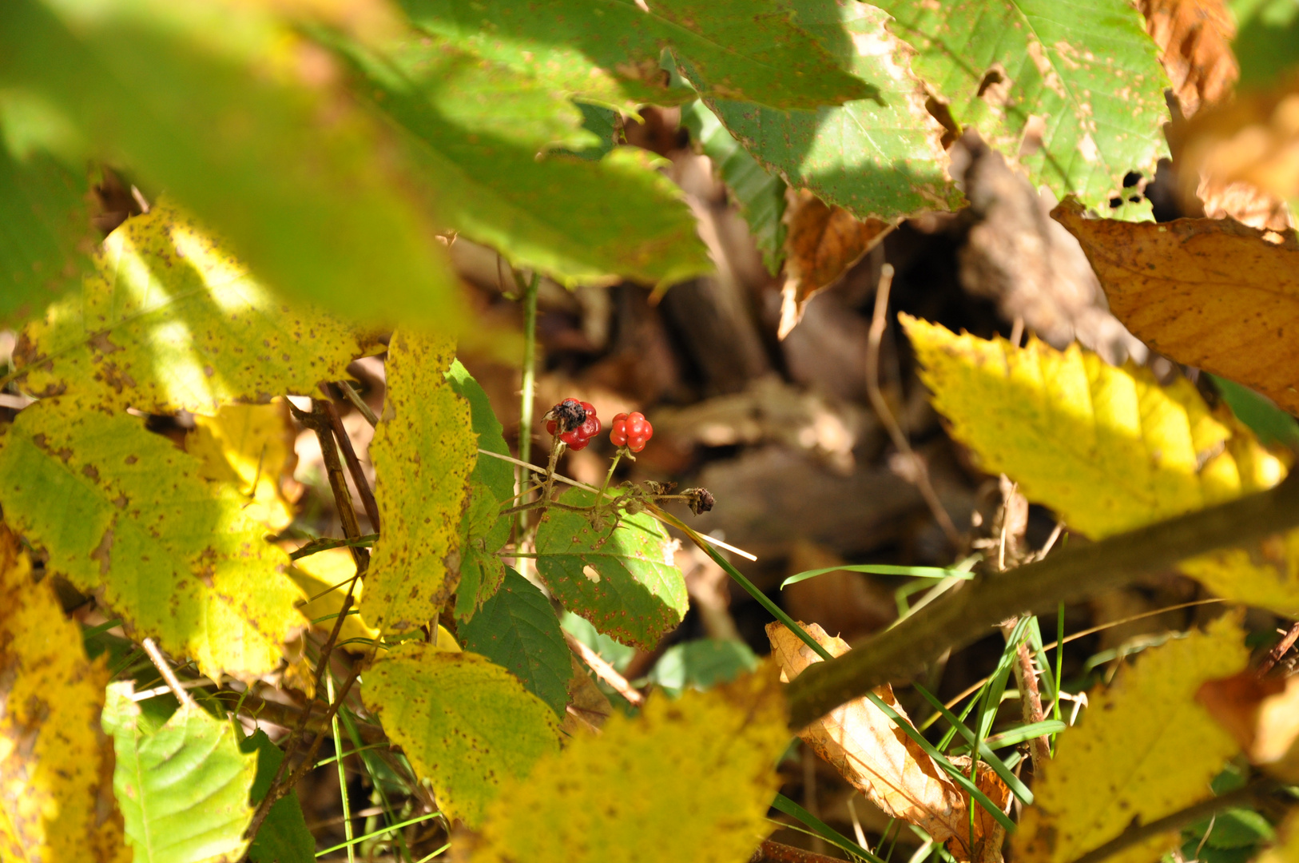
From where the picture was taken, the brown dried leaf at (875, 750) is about 27 cm away.
